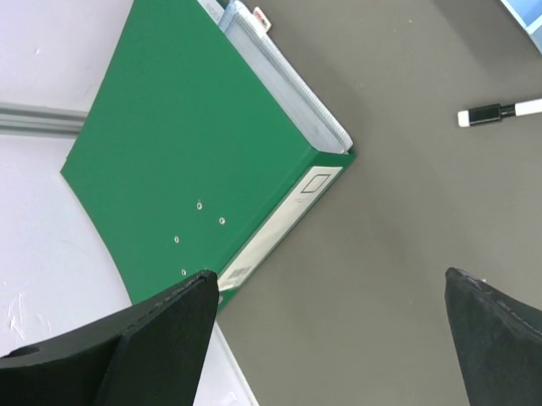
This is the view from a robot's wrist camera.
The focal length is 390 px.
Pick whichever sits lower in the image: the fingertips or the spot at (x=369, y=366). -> The spot at (x=369, y=366).
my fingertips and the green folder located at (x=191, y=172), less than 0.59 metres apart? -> Yep.
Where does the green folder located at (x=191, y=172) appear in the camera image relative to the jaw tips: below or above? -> Above.
